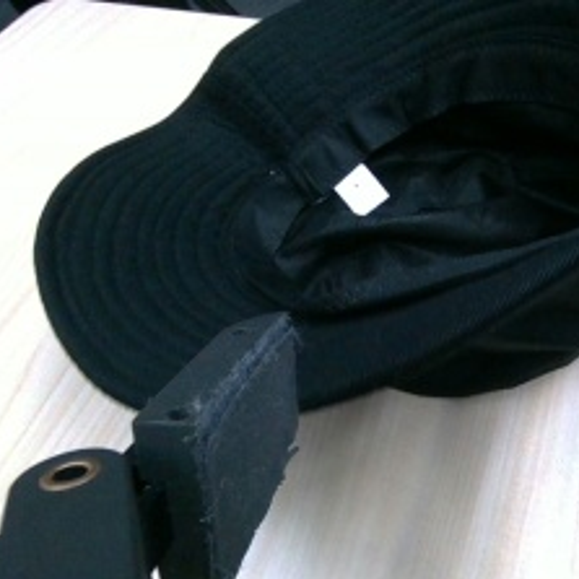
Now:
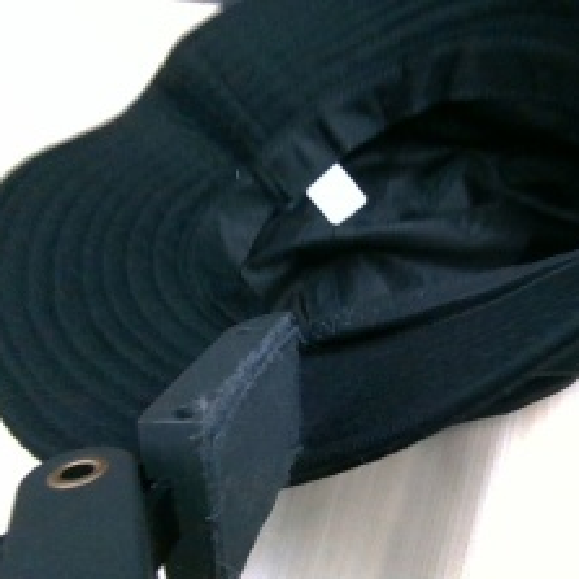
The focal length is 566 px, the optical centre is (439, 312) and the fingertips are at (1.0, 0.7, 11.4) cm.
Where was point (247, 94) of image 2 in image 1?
[281, 99]
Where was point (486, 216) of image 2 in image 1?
[499, 209]
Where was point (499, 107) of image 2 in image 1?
[511, 109]
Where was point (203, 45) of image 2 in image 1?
[243, 55]
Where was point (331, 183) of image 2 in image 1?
[356, 180]
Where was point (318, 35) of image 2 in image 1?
[346, 44]
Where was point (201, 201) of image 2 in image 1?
[239, 195]
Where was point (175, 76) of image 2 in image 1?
[217, 84]
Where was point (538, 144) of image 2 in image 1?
[548, 142]
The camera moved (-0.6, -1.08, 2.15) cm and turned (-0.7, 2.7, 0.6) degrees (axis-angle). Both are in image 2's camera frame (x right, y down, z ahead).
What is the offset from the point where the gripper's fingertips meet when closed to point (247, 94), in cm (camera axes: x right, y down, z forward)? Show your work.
Match in image 1: (281, 99)
Lens distortion: small
Without the rotation = (281, 99) rotated by (0.7, -2.7, -0.6) degrees = (249, 90)
Disparity in y = 90 − 94 = -4 px, too small to triangulate
Estimated depth ≈ 26.8 cm
Right of the camera = (x − centre x) × depth / focal length = (247 − 439) × 26.8 / 566 = -9.1 cm
Down from the camera = (y − centre y) × depth / focal length = (94 − 312) × 26.8 / 566 = -10.3 cm
Offset = (right, down, depth) − fingertips = (-9.1, -10.3, 26.8) − (1.0, 0.7, 11.4) = (-10.1, -11.0, 15.4) cm
Would the fingertips close on that exact spot? no
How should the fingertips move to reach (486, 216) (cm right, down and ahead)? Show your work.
Match in image 1: (499, 209)
Lens distortion: small
Without the rotation = (499, 209) rotated by (0.7, -2.7, -0.6) degrees = (471, 202)
Disparity in x = 471 − 486 = -15 px
Pixels from centre = 471 − 439 = 32 px
Depth = (focal length × move right − pixels from centre × move ahead) / disparity = (566 × (-0.6) − 32 × 2.15) / (-15) = (-339.6 − 68.8) / (-15) = -408.4 / (-15) = 27.2 cm
Right of the camera = (x − centre x) × depth / focal length = (486 − 439) × 27.2 / 566 = 2.3 cm
Down from the camera = (y − centre y) × depth / focal length = (216 − 312) × 27.2 / 566 = -4.6 cm
Offset = (right, down, depth) − fingertips = (2.3, -4.6, 27.2) − (1.0, 0.7, 11.4) = (1.3, -5.3, 15.8) cm
Would the fingertips close on that exact spot? no
